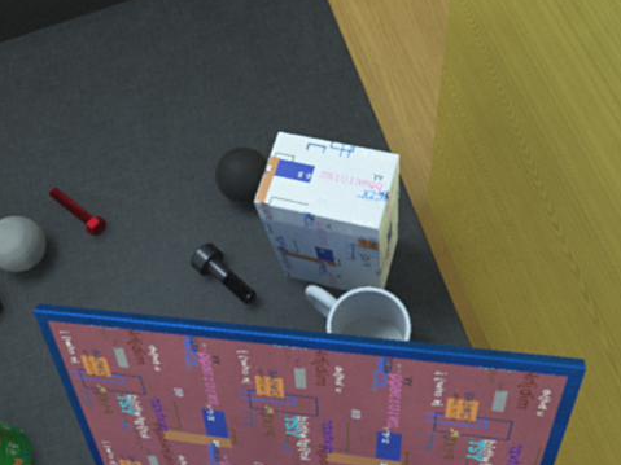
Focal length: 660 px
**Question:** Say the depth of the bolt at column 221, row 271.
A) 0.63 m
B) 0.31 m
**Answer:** A

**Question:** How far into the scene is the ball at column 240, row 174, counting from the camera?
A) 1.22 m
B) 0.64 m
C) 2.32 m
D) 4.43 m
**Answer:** B

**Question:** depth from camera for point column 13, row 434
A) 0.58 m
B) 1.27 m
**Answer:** A

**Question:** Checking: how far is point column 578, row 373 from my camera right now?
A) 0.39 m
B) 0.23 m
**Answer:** A

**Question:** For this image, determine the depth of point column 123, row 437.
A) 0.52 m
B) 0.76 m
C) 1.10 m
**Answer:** A

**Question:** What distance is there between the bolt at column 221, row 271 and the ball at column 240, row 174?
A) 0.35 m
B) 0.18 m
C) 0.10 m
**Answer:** C

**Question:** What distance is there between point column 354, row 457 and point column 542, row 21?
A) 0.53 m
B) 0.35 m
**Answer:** A

